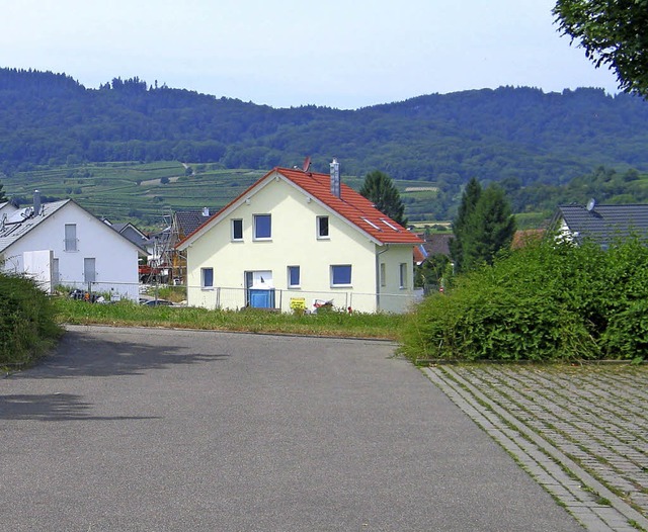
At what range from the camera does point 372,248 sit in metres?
48.9

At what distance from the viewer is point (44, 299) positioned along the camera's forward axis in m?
18.8

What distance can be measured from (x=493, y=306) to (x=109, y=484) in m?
11.1

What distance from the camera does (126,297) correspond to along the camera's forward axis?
34.1 m

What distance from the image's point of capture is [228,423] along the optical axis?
10195 mm

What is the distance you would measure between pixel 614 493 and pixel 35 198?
70047 mm

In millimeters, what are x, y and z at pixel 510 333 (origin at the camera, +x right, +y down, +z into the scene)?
(3226, 1163, 17172)

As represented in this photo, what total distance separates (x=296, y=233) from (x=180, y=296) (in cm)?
678

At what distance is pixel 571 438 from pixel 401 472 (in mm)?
2357

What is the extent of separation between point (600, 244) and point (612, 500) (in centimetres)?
1315

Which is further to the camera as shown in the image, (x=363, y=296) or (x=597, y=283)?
(x=363, y=296)

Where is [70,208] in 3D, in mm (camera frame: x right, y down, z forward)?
(-18192, -4103, 71312)

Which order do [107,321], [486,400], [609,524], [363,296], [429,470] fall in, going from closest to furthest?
1. [609,524]
2. [429,470]
3. [486,400]
4. [107,321]
5. [363,296]

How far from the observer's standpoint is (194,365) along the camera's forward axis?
54.4ft

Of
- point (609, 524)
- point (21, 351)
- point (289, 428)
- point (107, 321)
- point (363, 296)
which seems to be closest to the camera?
point (609, 524)

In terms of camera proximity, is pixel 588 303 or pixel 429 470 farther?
pixel 588 303

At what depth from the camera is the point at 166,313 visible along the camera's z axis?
2778 cm

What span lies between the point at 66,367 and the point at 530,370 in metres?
7.43

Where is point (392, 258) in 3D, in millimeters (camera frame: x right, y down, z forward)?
(3510, -390, 51062)

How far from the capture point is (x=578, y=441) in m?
9.15

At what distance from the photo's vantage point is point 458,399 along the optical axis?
12.4 meters

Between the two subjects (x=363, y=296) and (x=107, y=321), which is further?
(x=363, y=296)

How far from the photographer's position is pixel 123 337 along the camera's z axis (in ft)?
70.6
